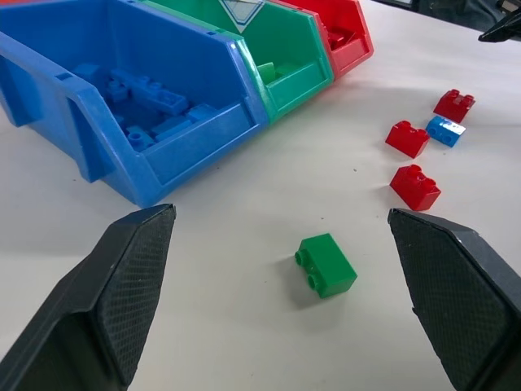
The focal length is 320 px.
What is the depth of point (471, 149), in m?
0.306
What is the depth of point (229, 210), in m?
0.208
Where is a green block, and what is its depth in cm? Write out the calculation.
Pixel: (326, 264)
Opposite edges: (306, 238), (341, 292)
Size in pixels = √((341 - 306)² + (292 - 238)²) = 64 px
True size ≈ 3.4 cm
Distance from the camera = focal length × true size / size in pixels = 320 × 3.4 / 64 = 17.0 cm
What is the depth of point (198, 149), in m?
0.193
